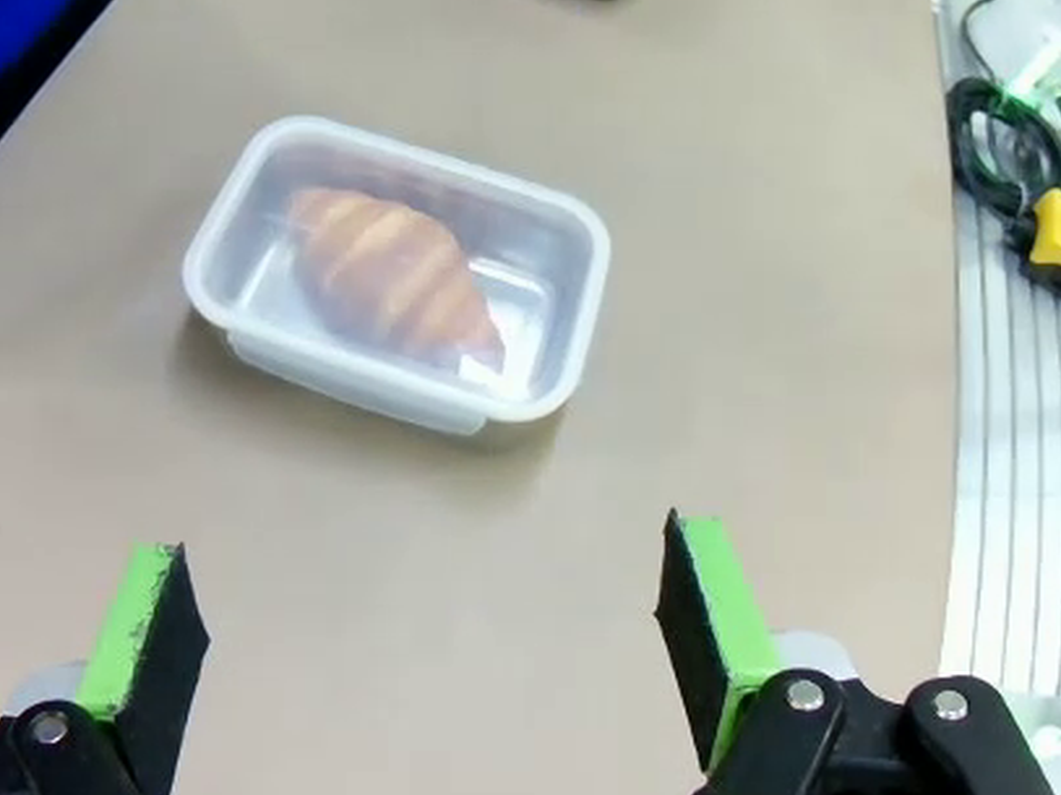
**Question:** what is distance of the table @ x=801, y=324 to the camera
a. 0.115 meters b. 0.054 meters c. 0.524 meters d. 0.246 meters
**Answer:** c

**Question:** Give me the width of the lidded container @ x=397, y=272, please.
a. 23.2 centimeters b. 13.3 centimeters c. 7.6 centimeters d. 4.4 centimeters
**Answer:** b

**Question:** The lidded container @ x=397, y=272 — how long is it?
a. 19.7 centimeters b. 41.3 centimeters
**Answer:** a

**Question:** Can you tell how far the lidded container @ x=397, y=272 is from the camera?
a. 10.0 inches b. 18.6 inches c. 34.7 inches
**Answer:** b

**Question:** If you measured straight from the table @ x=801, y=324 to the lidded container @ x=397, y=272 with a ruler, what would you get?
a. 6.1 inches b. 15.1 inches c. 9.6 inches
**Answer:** c

